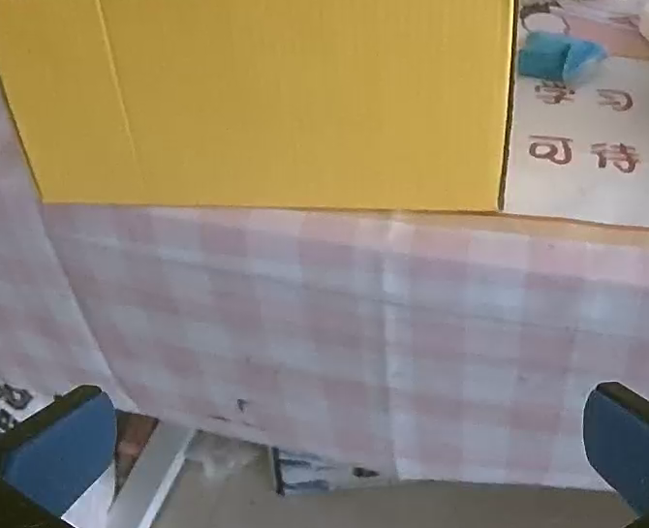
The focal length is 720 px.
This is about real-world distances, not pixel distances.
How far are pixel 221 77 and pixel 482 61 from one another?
111mm

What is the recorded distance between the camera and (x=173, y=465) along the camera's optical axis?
1.087m

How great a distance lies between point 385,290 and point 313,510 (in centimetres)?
78.1

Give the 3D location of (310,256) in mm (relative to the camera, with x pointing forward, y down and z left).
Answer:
(345, -4, 7)

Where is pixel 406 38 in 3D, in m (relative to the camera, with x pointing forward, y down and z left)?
(0.280, -0.091, -0.033)

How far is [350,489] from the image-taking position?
105.7 centimetres

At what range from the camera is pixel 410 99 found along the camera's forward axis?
0.981ft

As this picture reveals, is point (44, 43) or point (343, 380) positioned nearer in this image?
point (44, 43)

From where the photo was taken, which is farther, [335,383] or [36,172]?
[335,383]

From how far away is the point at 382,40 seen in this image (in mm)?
281

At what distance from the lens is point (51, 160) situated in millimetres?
348

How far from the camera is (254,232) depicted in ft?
1.138

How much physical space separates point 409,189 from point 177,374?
206mm

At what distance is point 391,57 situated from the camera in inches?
11.27

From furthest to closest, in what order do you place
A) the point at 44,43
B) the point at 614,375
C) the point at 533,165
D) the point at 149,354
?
the point at 149,354 > the point at 533,165 > the point at 614,375 > the point at 44,43

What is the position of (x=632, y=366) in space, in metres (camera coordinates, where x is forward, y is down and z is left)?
(0.326, 0.051, -0.148)

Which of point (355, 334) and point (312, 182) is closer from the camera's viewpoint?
point (312, 182)

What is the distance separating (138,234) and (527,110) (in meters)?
0.232

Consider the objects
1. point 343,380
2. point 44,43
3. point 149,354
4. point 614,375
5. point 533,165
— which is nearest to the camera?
point 44,43

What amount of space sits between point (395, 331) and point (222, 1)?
7.04 inches

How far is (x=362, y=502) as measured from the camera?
1.039 meters

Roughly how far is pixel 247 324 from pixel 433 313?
0.105 metres

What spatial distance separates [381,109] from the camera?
12.00 inches
